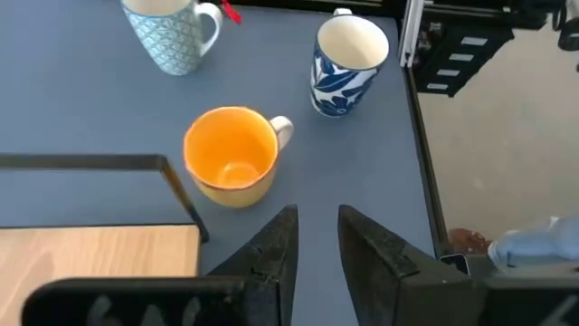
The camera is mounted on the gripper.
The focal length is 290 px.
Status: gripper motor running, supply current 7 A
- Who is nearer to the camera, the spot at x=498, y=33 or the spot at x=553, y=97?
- The spot at x=498, y=33
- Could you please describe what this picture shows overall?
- Three mugs stand on a blue-grey surface: one with an orange inside, one with a dark blue leaf pattern, and one with a pale blue pattern. Black gripper jaws reach in from the bottom edge, and a light wooden surface with a dark metal frame is at the lower left. Beyond the right edge of the surface there is a pale floor and some dark equipment.
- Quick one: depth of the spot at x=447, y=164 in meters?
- 1.369 m
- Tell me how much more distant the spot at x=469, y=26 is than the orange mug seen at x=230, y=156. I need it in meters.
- 0.180 m
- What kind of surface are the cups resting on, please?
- A flat blue-grey tabletop
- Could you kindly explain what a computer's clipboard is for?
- It temporarily holds copied or cut content so that it can be pasted elsewhere.
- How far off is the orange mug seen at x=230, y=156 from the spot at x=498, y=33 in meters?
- 0.537 m
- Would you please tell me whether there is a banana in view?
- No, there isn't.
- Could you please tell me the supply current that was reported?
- 7 A
